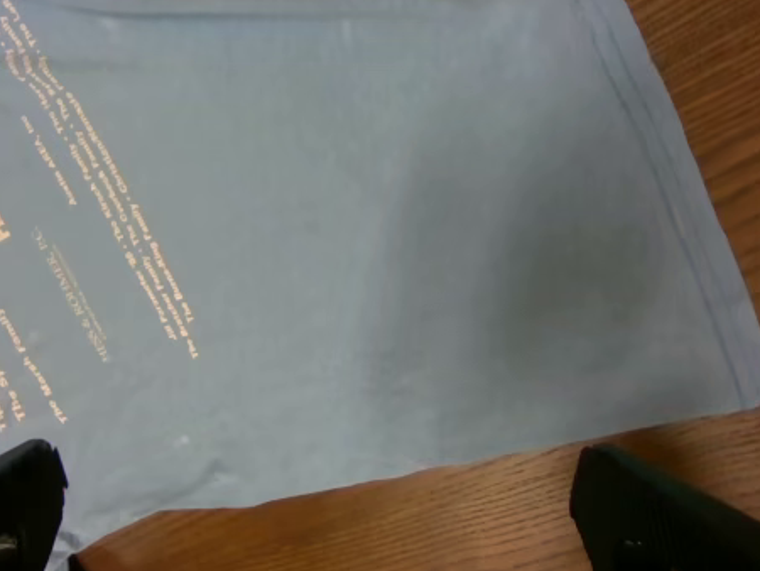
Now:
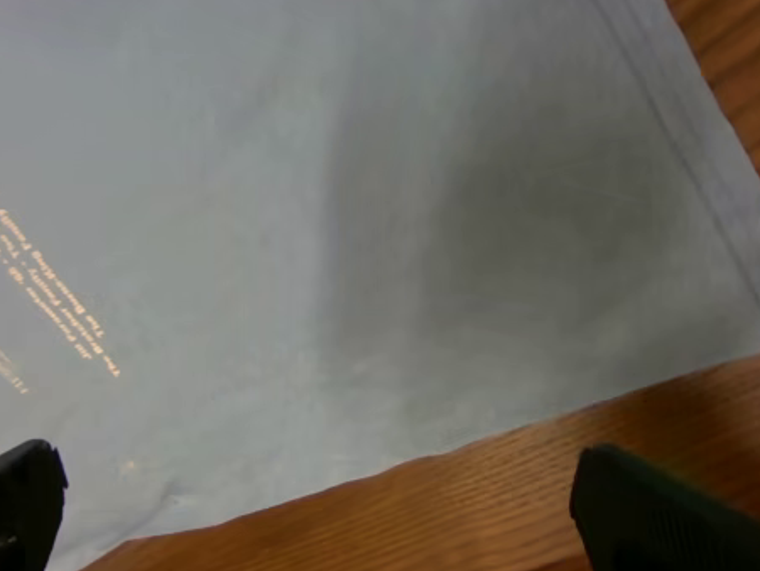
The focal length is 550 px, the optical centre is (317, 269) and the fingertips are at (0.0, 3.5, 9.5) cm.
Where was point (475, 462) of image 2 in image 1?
[485, 485]
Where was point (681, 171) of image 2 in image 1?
[685, 261]
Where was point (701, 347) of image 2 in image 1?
[682, 405]
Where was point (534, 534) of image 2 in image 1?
[526, 558]
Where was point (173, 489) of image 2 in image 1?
[217, 466]
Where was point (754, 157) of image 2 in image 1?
[739, 262]
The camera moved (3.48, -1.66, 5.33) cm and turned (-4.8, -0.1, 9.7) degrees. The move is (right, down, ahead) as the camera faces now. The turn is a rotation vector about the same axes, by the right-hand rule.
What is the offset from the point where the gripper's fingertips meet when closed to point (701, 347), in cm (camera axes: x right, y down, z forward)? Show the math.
Match in image 1: (682, 405)
Lens distortion: small
Without the rotation = (682, 405) rotated by (4.8, 0.1, -9.7) degrees = (693, 295)
Disparity in y = 295 - 347 = -52 px
Pixels from centre = 295 - 269 = 26 px
Depth = (focal length · move down - pixels from centre · move ahead) / disparity = (550 · (-1.66) - 26 · 5.33) / (-52) = (-913 - 138.58) / (-52) = -1051.58 / (-52) = 20.2 cm
Right of the camera ≈ 14.3 cm
Down from the camera ≈ 2.9 cm
Offset = (right, down, depth) - fingertips = (14.3, 2.9, 20.2) - (0.0, 3.5, 9.5) = (14.3, -0.6, 10.7) cm
Between the fingers? no
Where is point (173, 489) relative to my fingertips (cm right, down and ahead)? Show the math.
Match in image 1: (217, 466)
Lens distortion: small
Without the rotation = (217, 466) rotated by (4.8, 0.1, -9.7) degrees = (251, 429)
Disparity in x = 251 - 173 = 78 px
Pixels from centre = 251 - 317 = -66 px
Depth = (focal length · move right - pixels from centre · move ahead) / disparity = (550 · 3.48 - (-66) · 5.33) / 78 = (1914 - (-351.78)) / 78 = 2265.78 / 78 = 29.0 cm
Right of the camera = (x - centre x) · depth / focal length = (173 - 317) · 29.0 / 550 = -7.6 cm
Down from the camera = (y - centre y) · depth / focal length = (489 - 269) · 29.0 / 550 = 11.6 cm
Offset = (right, down, depth) - fingertips = (-7.6, 11.6, 29.0) - (0.0, 3.5, 9.5) = (-7.6, 8.1, 19.5) cm
Between the fingers? no
